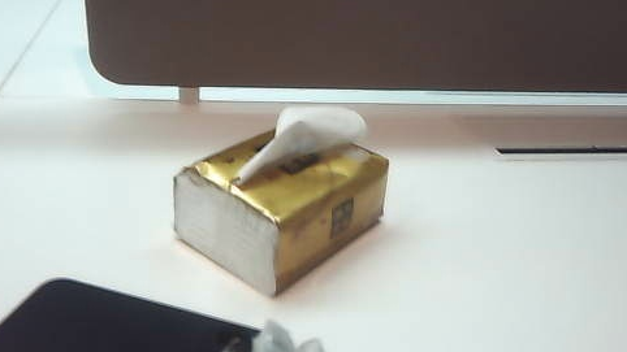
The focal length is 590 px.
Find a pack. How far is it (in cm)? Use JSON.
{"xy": [282, 209], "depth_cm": 37.5}
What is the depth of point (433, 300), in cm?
40.0
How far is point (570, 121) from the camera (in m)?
0.72
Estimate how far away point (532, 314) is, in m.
0.40
